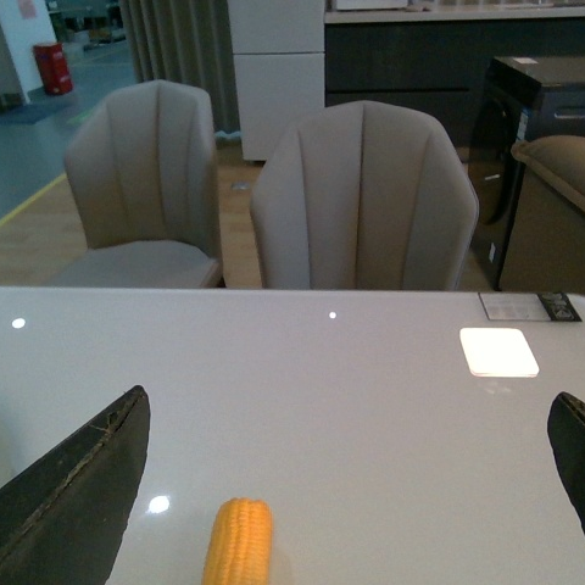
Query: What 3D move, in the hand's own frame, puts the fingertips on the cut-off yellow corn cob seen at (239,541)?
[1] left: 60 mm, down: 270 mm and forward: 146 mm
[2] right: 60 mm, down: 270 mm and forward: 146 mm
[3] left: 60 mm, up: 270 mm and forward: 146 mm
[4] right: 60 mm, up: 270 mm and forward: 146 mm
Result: [1] left: 60 mm, down: 270 mm and forward: 146 mm
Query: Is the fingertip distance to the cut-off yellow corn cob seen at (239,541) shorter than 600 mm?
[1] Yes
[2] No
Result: [1] Yes
